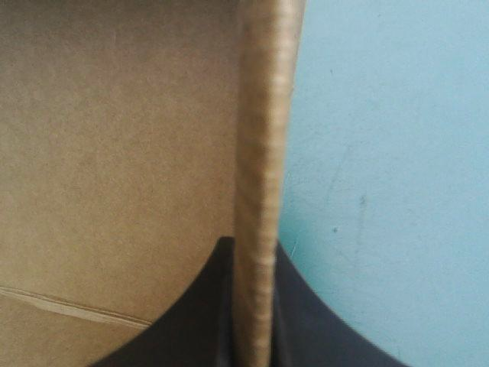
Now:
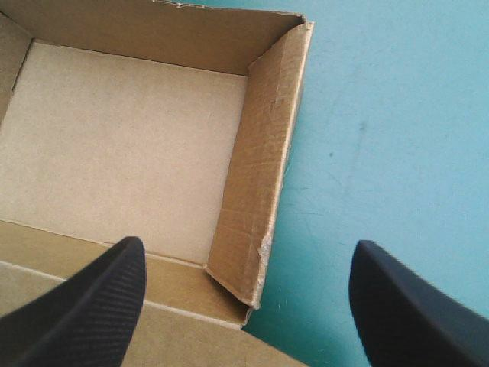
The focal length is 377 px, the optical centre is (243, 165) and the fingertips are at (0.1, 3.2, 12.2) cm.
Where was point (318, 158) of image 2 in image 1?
[323, 235]
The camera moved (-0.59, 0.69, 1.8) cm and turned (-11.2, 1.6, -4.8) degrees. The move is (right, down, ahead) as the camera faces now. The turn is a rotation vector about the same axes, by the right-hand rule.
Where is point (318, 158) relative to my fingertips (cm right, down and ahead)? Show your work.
In image 1: (323, 235)
Lens distortion: small
Corrected for the turn = (323, 235) rotated by (11.2, -1.6, 4.8) degrees = (308, 166)
Parallax in x = 308 - 318 = -10 px
Pixels from centre = 308 - 243 = 65 px
Depth = (focal length * move right - pixels from centre * move ahead) / parallax = (377 * (-0.59) - 65 * 1.8) / (-10) = (-222.43 - 117) / (-10) = -339.43 / (-10) = 33.9 cm
Right of the camera = (x - centre x) * depth / focal length = (318 - 243) * 33.9 / 377 = 6.7 cm
Down from the camera = (y - centre y) * depth / focal length = (158 - 165) * 33.9 / 377 = -0.6 cm
From the fingertips = (right, down, depth) - fingertips = (6.7, -0.6, 33.9) - (0.1, 3.2, 12.2) = (6.6, -3.8, 21.7) cm
Is that point where the fingertips would close? no
